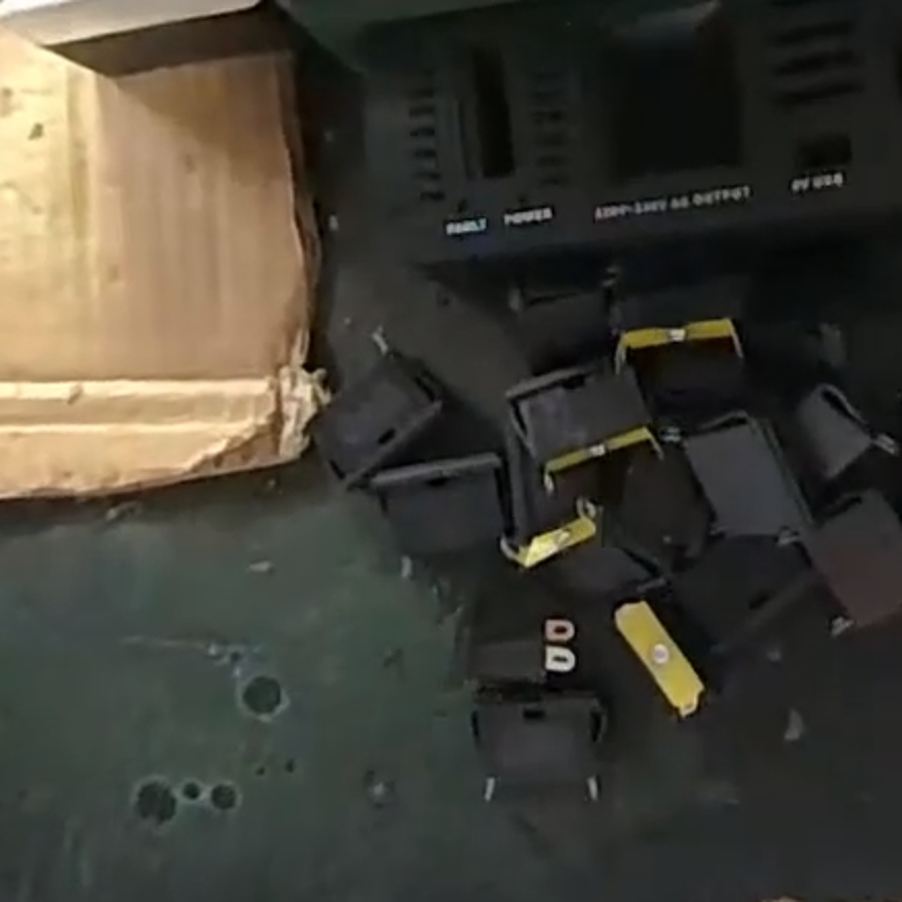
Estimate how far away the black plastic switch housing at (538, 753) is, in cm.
31.8
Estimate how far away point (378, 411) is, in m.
0.316
